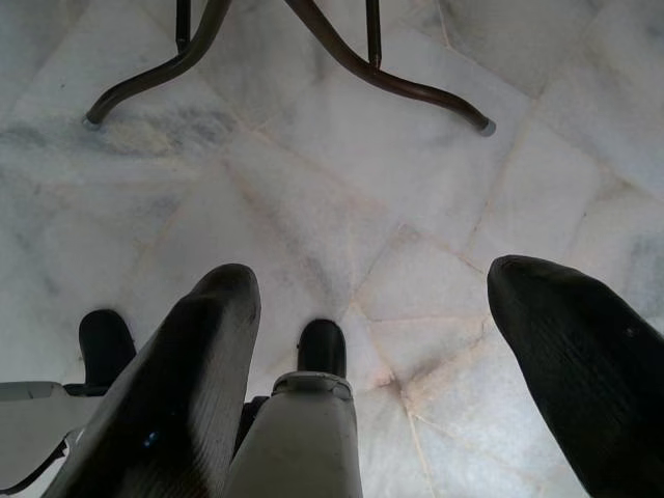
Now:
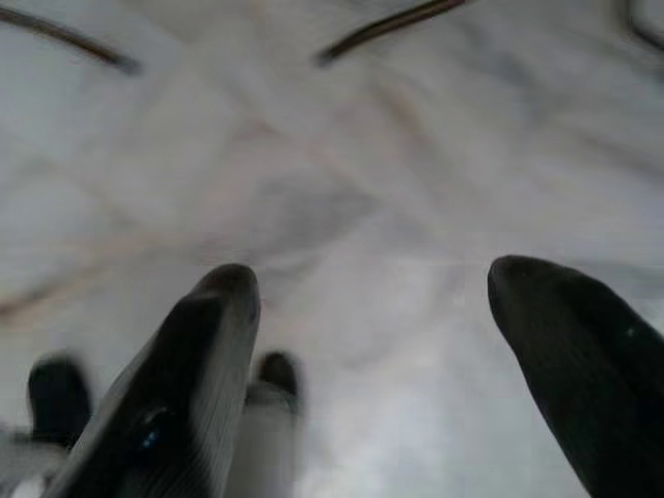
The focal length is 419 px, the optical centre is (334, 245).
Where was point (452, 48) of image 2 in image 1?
hidden
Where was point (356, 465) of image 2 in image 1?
out of view
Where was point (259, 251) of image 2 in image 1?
hidden
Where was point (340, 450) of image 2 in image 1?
out of view
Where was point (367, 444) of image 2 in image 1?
out of view
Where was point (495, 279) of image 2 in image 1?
on the gripper
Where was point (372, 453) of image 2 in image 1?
out of view
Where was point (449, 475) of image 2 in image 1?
out of view
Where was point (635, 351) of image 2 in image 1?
on the gripper
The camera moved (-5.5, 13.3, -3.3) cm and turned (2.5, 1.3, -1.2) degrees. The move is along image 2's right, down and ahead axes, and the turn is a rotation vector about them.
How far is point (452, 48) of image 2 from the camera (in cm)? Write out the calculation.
Same point in image 1: hidden, so can't triangulate
Depth by eye ≈ 72.7 cm
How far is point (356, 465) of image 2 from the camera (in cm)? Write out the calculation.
Same point in image 1: out of view, so can't triangulate
Depth by eye ≈ 54.3 cm
